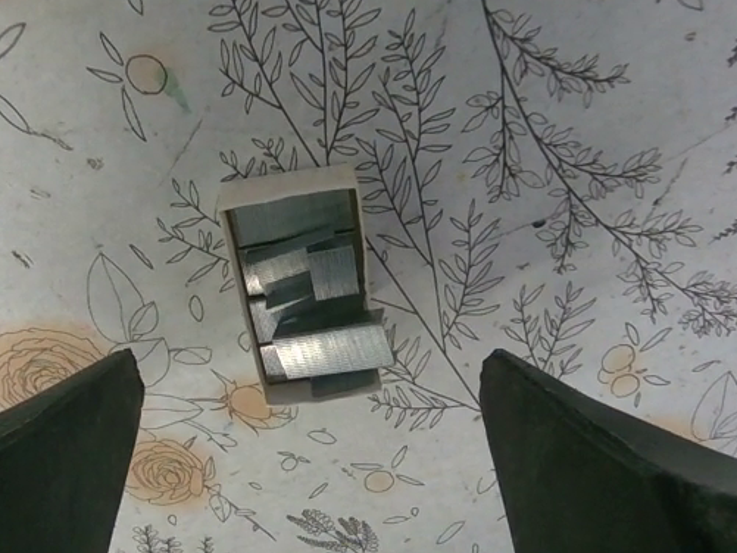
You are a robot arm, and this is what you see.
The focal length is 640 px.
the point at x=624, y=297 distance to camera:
170 mm.
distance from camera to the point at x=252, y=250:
139 mm.
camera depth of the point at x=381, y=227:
151 mm.
